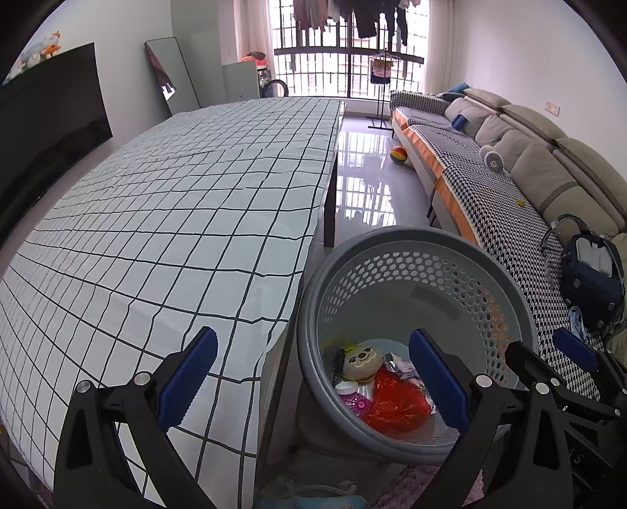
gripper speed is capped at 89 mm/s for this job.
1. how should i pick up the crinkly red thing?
pinch a loose fold of it gently and lift slowly so it doesn't tear or snag.
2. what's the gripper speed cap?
89 mm/s
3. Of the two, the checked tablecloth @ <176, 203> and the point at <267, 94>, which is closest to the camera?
The checked tablecloth @ <176, 203>.
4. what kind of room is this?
a home living room
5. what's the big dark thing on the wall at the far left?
it's a large flat-screen tv.
